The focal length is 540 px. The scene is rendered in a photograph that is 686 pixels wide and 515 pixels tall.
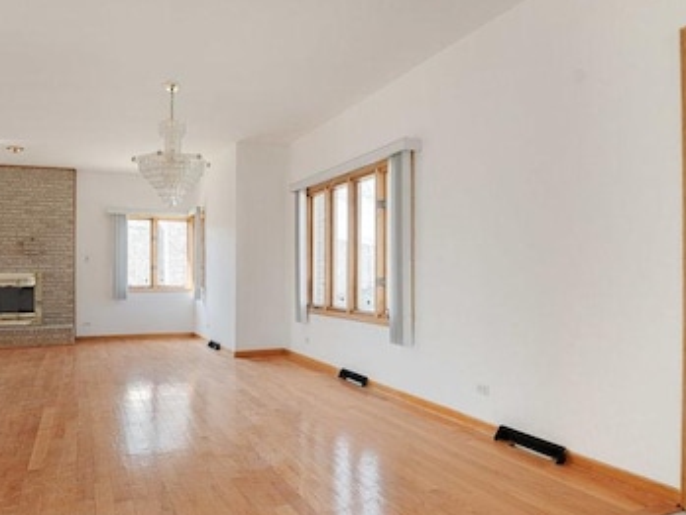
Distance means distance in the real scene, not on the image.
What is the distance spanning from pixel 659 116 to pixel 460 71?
1.69 metres

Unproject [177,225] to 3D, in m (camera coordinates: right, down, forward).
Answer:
(-3.11, -0.60, 9.75)

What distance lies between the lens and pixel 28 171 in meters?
8.39

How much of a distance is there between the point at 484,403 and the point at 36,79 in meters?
4.71

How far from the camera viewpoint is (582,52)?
3.37 metres

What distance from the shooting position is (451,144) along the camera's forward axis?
441cm

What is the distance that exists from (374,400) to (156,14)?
3606 millimetres

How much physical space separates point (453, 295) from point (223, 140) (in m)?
4.15

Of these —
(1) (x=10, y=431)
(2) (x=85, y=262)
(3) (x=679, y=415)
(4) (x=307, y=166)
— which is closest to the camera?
(3) (x=679, y=415)

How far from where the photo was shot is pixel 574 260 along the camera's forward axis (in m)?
3.36

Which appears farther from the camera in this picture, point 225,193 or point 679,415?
point 225,193

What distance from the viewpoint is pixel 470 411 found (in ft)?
13.5

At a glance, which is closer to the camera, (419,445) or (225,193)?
(419,445)

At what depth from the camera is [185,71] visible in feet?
15.3

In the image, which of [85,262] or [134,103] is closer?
[134,103]

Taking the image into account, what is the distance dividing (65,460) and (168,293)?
6.53m

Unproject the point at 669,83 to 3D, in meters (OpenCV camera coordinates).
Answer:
(1.60, -0.86, 2.93)

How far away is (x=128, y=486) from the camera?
9.08 ft

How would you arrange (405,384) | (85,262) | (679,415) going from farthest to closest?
(85,262) > (405,384) > (679,415)

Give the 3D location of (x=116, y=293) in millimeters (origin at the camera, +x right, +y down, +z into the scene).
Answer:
(-3915, 625, 8882)

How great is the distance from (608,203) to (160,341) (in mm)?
7518

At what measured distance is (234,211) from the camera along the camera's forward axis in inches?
285

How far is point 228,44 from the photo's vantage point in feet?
13.6
